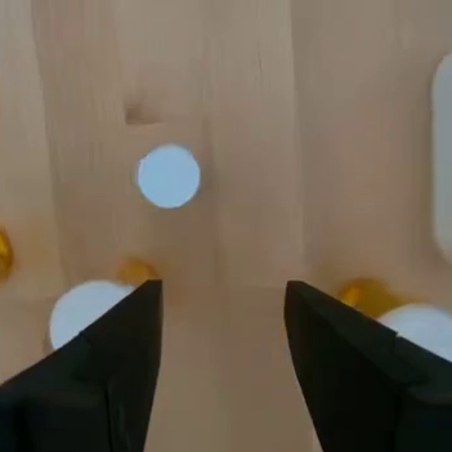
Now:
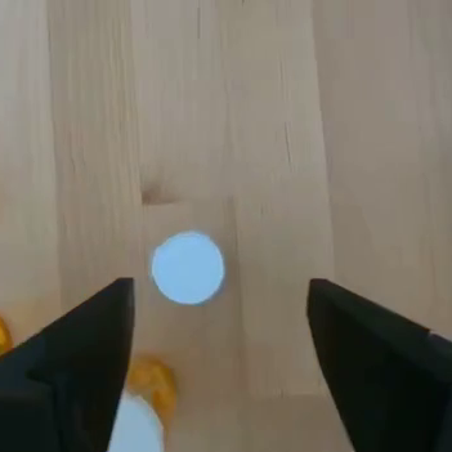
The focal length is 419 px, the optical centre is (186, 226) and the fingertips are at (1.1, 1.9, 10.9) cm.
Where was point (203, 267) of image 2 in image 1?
[182, 175]
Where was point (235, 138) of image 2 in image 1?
[210, 59]
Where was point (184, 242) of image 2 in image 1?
[165, 154]
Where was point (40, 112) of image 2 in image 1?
[23, 34]
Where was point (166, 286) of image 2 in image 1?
[149, 193]
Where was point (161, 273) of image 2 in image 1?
[145, 181]
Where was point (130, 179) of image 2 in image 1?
[114, 101]
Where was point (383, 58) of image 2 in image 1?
out of view
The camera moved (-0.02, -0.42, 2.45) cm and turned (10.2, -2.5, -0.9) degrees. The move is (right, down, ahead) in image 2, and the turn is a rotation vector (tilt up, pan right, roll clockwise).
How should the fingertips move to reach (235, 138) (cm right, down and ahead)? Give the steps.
Match in image 1: (210, 59)
Lens distortion: small
With the camera's turn undone = (210, 59) rotated by (-10.2, 2.5, 0.9) degrees = (229, 141)
Disparity in x = 229 - 235 = -6 px, too small to triangulate
Estimated depth ≈ 21.1 cm
Right of the camera = (x - centre x) × depth / focal length = (235 - 186) × 21.1 / 419 = 2.5 cm
Down from the camera = (y - centre y) × depth / focal length = (138 - 226) × 21.1 / 419 = -4.4 cm
From the fingertips = (right, down, depth) - fingertips = (2.5, -4.4, 21.1) - (1.1, 1.9, 10.9) = (1.4, -6.3, 10.2) cm
Would closing now pinch that exact spot? no
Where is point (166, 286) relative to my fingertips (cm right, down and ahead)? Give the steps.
Match in image 1: (149, 193)
Lens distortion: small
With the camera's turn undone = (149, 193) rotated by (-10.2, 2.5, 0.9) degrees = (167, 267)
Disparity in y = 267 - 286 = -19 px
Pixels from centre = 267 - 226 = 41 px
Depth = (focal length × move down - pixels from centre × move ahead) / disparity = (419 × (-0.42) - 41 × 2.45) / (-19) = (-175.98 - 100.45) / (-19) = -276.43 / (-19) = 14.5 cm
Right of the camera = (x - centre x) × depth / focal length = (166 - 186) × 14.5 / 419 = -0.7 cm
Down from the camera = (y - centre y) × depth / focal length = (286 - 226) × 14.5 / 419 = 2.1 cm
From the fingertips = (right, down, depth) - fingertips = (-0.7, 2.1, 14.5) - (1.1, 1.9, 10.9) = (-1.8, 0.2, 3.6) cm
Would closing now pinch that exact spot? no
